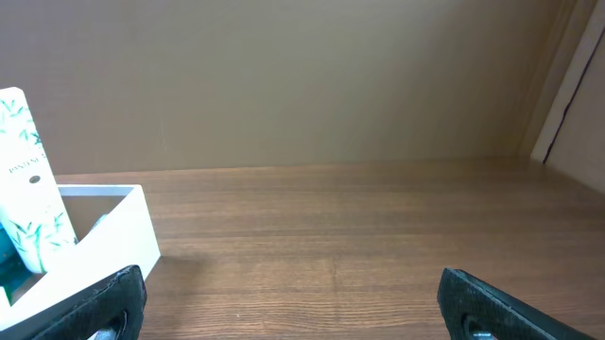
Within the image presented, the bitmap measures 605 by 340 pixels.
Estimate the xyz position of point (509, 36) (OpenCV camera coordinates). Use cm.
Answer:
(37.4, -23.7, 54.1)

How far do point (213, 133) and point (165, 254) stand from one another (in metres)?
0.269

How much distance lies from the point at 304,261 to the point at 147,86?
41.6 centimetres

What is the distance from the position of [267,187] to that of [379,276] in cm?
26.1

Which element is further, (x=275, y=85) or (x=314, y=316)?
(x=275, y=85)

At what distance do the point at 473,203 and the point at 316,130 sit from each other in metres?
0.300

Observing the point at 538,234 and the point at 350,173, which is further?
the point at 350,173

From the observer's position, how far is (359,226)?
43.5 centimetres

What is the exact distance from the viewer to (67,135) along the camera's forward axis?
57.5 centimetres

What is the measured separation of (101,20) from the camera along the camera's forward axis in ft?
1.612

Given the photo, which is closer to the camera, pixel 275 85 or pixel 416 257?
pixel 416 257

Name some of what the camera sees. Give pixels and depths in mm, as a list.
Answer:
- tube (28, 178): 296 mm

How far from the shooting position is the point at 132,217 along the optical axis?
0.325m

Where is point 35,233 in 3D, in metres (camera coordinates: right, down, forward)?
(-0.266, 0.065, 0.305)

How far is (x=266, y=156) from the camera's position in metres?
0.619

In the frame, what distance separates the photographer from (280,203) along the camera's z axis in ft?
1.622

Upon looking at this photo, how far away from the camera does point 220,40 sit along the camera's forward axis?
516 mm

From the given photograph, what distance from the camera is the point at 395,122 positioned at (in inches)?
23.75
